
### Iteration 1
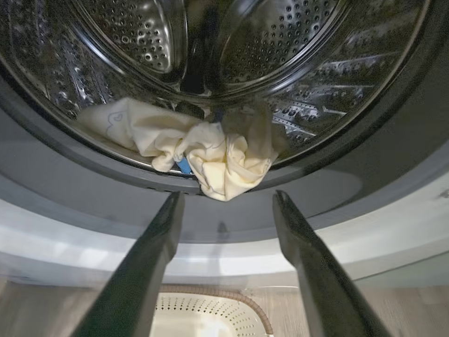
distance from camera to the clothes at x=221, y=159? 21.8 cm
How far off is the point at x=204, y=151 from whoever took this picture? 22.0 cm
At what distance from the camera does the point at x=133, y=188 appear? 25.9 cm
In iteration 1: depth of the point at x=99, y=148 24.8 cm

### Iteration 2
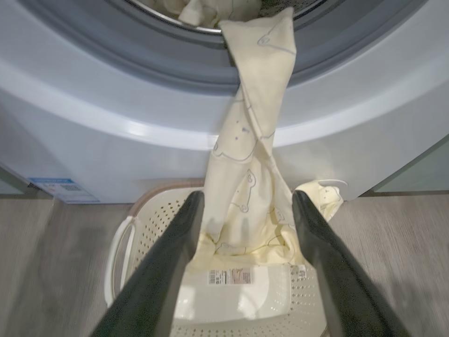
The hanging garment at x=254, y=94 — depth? 21.1 cm
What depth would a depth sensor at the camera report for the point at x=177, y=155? 31.5 cm
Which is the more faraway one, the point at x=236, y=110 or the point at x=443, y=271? the point at x=443, y=271
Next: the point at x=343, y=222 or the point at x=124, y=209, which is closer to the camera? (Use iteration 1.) the point at x=343, y=222
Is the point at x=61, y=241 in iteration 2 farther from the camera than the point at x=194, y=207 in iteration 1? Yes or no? yes
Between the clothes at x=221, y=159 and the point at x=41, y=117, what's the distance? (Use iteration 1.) 18.2 cm
